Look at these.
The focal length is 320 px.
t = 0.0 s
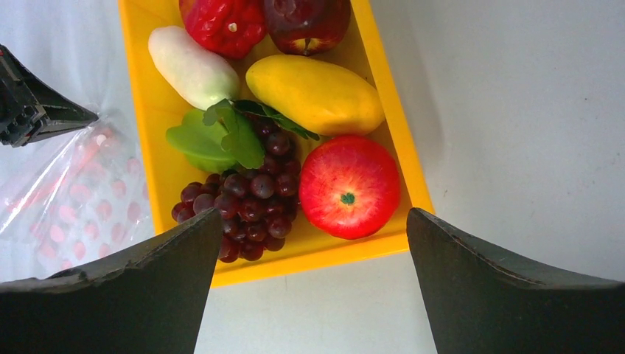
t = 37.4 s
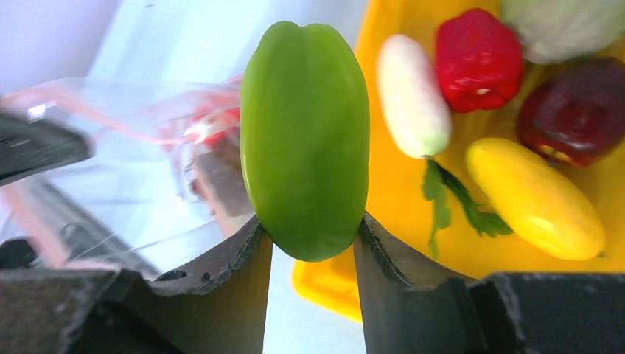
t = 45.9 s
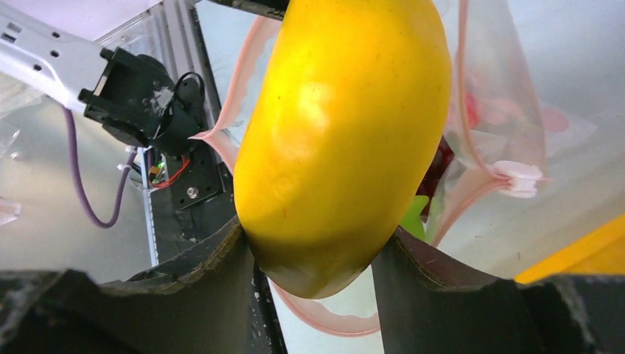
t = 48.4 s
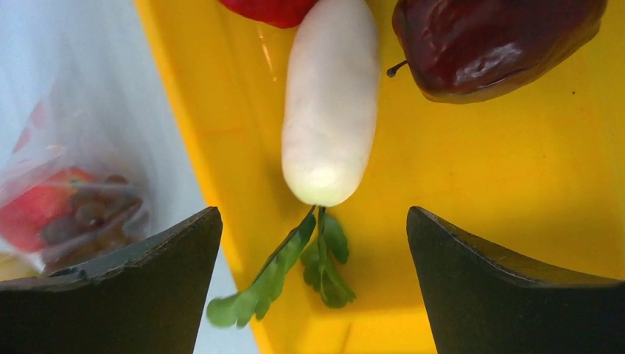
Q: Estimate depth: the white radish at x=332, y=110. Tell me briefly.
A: It's 17.4 centimetres away.
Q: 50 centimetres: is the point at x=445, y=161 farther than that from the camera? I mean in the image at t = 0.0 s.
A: Nope.
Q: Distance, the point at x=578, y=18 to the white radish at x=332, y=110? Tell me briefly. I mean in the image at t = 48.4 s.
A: Best guess: 11.2 centimetres.
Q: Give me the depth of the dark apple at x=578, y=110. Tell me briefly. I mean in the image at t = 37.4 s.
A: The dark apple at x=578, y=110 sits about 23.1 centimetres away.
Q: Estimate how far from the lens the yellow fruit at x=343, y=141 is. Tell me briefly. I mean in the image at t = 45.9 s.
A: It's 7.8 centimetres away.
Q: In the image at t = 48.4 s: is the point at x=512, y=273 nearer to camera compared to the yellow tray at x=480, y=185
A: Yep.
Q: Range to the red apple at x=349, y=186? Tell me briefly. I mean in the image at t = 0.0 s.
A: Looks like 20.5 centimetres.
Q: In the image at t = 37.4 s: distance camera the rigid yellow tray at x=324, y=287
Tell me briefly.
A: 30.4 centimetres from the camera.
